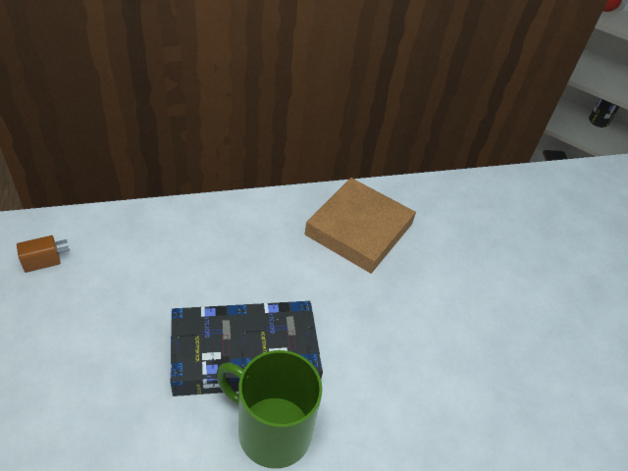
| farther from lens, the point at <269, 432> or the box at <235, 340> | The box at <235, 340>. |
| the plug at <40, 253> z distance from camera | 785 mm. |
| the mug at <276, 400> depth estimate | 715 mm. |
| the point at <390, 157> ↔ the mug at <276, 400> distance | 794 mm. |
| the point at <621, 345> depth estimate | 824 mm. |
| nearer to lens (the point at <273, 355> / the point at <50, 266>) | The point at <273, 355>. |
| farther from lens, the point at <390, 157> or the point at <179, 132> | The point at <390, 157>. |
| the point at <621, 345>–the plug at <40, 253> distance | 779 mm. |
